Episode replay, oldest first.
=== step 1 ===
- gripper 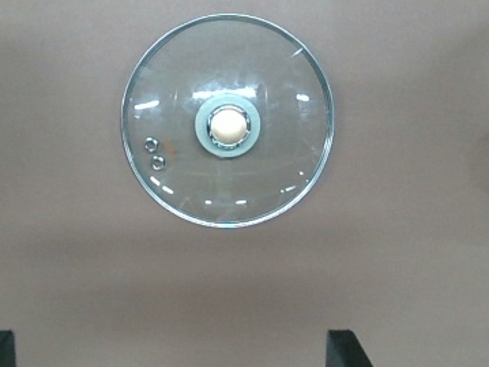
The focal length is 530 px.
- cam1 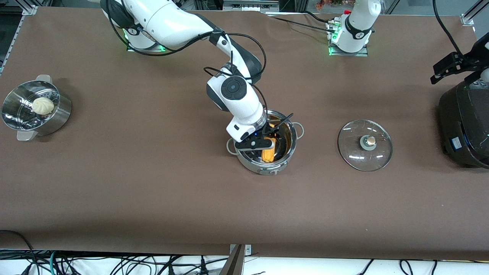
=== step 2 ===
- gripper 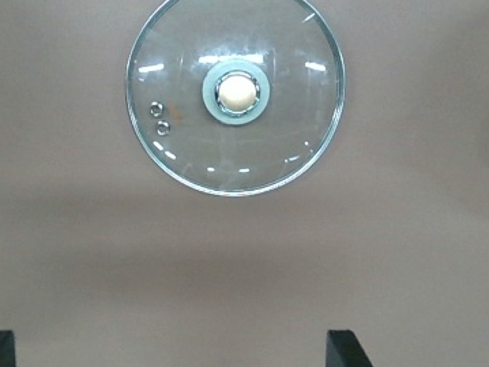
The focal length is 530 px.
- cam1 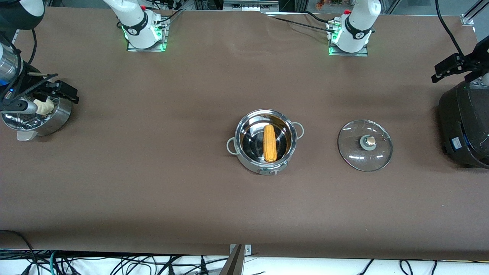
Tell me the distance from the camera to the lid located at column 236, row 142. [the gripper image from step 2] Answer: About 23.2 inches.
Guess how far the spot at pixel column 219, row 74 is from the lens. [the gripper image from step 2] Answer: About 21.4 inches.
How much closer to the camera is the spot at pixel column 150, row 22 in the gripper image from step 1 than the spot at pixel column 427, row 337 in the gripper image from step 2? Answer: 3.4 inches.
